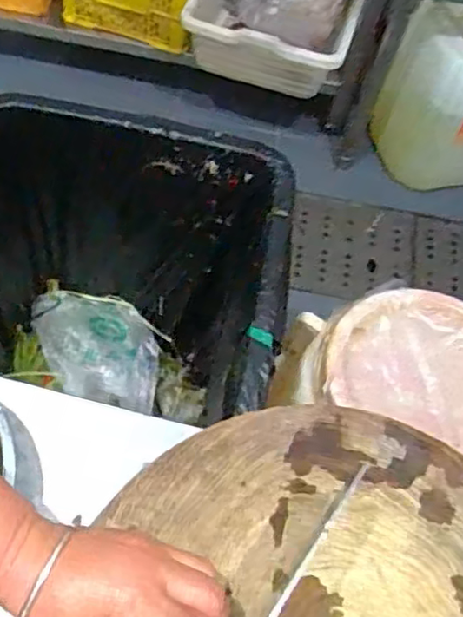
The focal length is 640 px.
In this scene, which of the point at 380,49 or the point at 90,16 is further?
the point at 90,16

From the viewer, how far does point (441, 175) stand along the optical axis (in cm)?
164.2

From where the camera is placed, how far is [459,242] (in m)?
1.64

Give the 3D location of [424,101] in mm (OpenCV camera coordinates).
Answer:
(437, -475, 1484)

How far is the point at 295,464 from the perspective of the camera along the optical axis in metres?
0.47

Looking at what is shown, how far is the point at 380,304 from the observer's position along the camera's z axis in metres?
0.83

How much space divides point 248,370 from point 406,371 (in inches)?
9.02

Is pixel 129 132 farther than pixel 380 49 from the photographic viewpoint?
No

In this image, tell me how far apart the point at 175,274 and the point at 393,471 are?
0.66 m

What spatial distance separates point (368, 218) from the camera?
63.66 inches

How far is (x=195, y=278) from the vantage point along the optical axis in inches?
42.24

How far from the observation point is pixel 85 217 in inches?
39.76

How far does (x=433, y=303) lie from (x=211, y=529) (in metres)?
0.51

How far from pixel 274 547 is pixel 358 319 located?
16.59 inches

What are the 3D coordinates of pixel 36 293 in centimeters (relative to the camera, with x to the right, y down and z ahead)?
(-33.7, -2.6, 107.5)

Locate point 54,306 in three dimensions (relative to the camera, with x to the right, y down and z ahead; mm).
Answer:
(-311, -3, 1097)

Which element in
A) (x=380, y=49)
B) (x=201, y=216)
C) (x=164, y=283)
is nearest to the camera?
(x=201, y=216)

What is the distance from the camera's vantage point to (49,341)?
107.5 centimetres

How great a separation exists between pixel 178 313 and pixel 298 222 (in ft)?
1.82

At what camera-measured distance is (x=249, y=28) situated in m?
1.40

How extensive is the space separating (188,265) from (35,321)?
0.29 m

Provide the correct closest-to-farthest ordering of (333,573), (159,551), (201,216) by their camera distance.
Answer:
(159,551), (333,573), (201,216)
